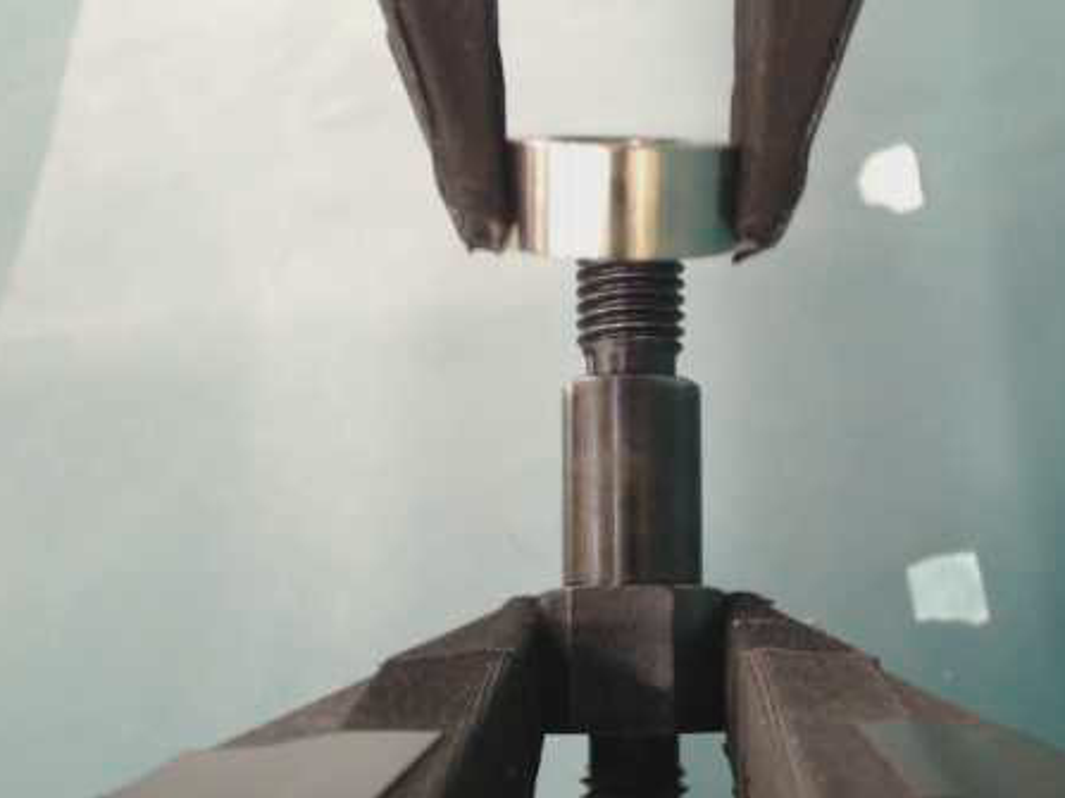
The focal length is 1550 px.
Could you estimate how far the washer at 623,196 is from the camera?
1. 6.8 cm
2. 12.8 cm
2.

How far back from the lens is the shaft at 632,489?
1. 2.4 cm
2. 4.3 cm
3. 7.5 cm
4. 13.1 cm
4.

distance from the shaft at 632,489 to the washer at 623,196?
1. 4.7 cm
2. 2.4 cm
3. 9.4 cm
2.

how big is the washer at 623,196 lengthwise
1.8 cm

